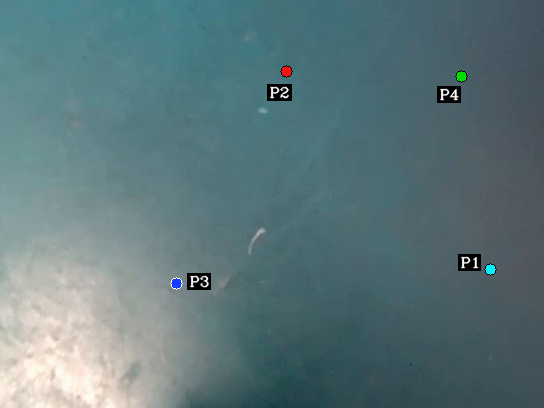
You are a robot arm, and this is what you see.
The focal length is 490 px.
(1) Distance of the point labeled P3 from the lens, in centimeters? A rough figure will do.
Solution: 10
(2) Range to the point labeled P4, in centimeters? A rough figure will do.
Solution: 11
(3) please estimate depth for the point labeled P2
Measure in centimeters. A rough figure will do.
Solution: 10
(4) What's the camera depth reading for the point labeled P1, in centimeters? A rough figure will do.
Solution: 10
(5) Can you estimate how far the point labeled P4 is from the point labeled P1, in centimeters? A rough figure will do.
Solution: 4
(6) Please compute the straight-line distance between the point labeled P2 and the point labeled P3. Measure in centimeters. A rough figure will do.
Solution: 5
